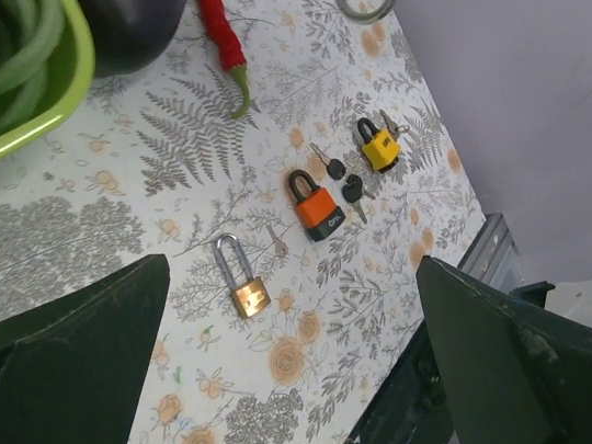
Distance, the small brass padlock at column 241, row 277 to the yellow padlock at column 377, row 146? 24.3 cm
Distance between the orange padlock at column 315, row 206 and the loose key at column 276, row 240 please 5.3 cm
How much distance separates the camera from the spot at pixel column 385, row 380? 48.4 cm
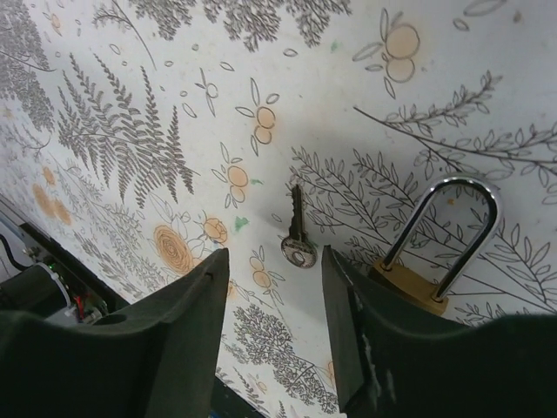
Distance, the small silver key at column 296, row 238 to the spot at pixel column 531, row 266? 9.1 cm
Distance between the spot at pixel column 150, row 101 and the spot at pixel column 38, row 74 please 13.0 cm
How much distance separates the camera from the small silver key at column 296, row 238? 16.3 cm
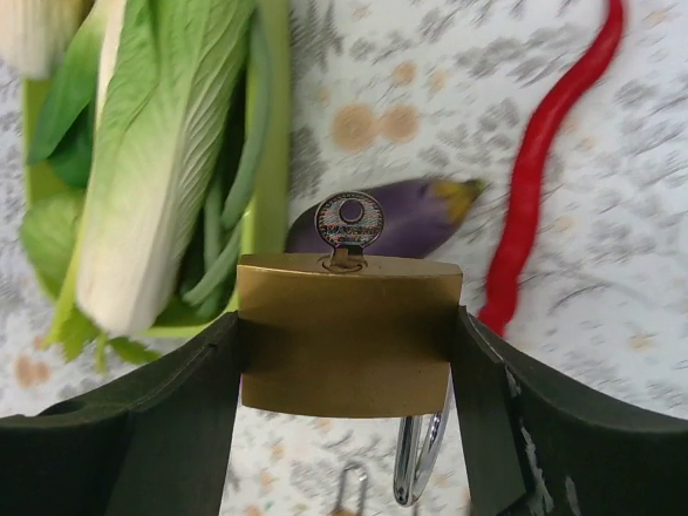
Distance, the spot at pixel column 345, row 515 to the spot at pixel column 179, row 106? 35.0 cm
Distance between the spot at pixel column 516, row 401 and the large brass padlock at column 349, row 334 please 5.9 cm
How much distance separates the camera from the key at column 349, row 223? 13.8 cm
